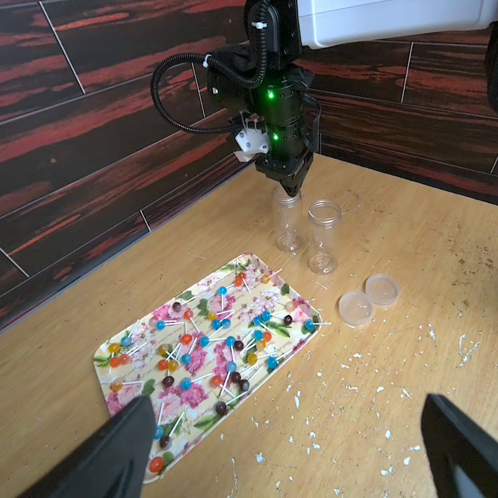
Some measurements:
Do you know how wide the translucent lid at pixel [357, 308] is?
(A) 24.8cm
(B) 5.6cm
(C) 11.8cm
(B)
